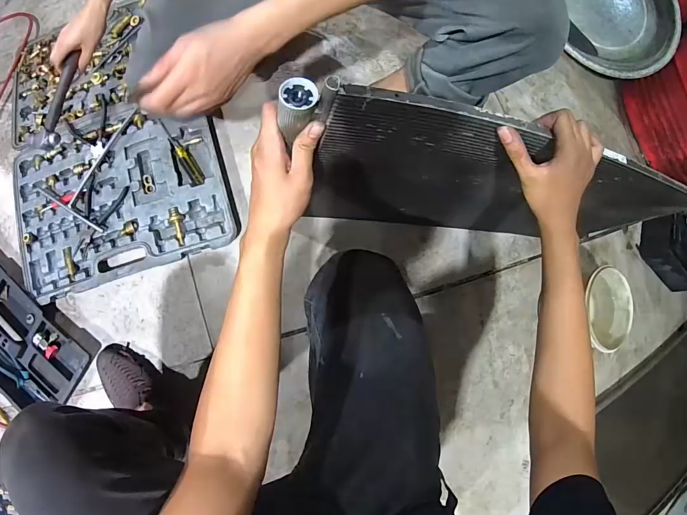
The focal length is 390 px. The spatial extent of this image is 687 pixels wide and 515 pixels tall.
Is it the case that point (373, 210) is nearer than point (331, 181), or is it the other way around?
point (331, 181)

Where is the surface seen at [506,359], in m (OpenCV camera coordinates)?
(0.375, 0.221, 0.814)

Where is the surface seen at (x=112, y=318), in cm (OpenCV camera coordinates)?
(-44.1, 11.2, 65.2)

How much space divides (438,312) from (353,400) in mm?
406

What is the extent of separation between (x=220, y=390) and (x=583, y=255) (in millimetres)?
982

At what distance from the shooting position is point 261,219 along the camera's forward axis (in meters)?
0.38

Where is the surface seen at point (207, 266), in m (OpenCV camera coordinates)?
(-0.253, 0.014, 0.704)

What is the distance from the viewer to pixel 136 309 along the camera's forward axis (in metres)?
0.67

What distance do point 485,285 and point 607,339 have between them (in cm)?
33.3

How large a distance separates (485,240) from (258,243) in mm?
613

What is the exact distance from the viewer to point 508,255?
85.1 cm

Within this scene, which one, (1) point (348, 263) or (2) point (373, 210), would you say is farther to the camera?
(2) point (373, 210)

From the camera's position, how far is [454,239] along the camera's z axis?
0.83 meters

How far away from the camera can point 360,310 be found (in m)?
0.49

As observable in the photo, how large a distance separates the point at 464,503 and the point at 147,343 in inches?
30.85

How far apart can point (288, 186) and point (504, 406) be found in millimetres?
724

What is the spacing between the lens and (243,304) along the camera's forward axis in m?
0.36

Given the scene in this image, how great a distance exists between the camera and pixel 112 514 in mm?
215

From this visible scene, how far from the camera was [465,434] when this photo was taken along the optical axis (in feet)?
2.52

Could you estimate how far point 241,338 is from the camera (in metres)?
0.35
